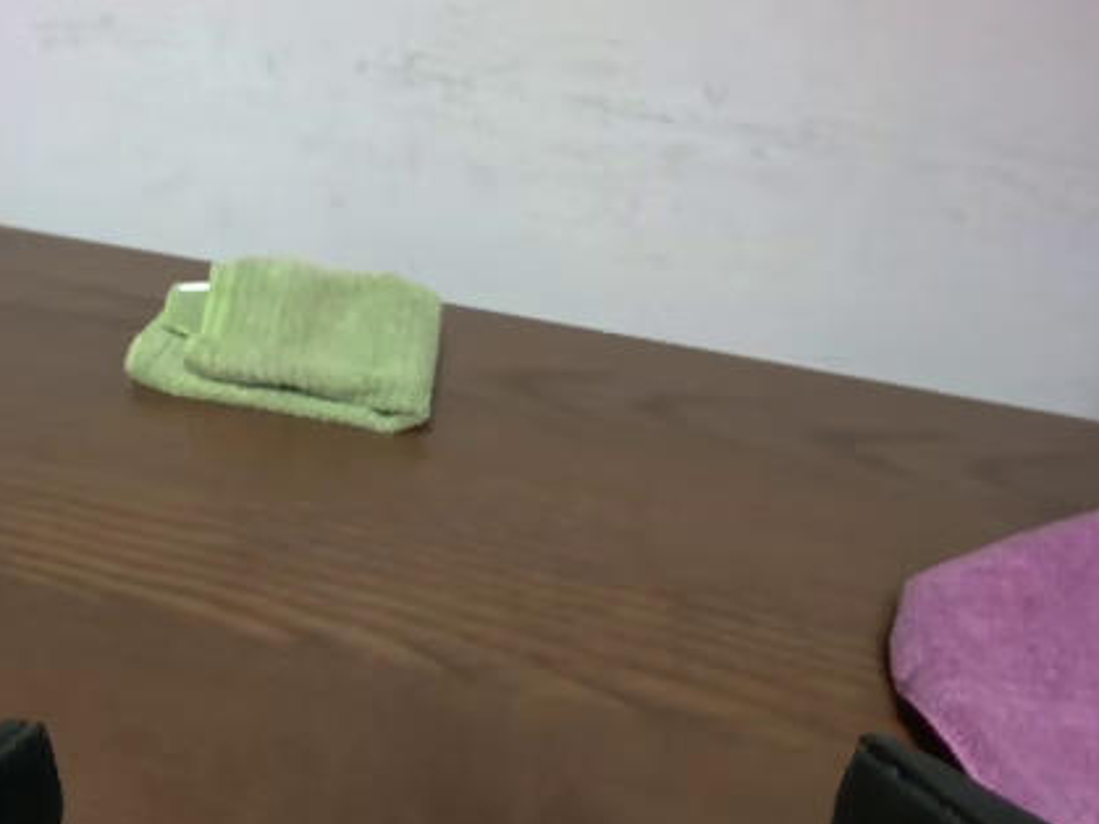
How far does the cloth at pixel (x=305, y=339) extend at its longest? Tell me briefly.
Best guess, 15.9cm.
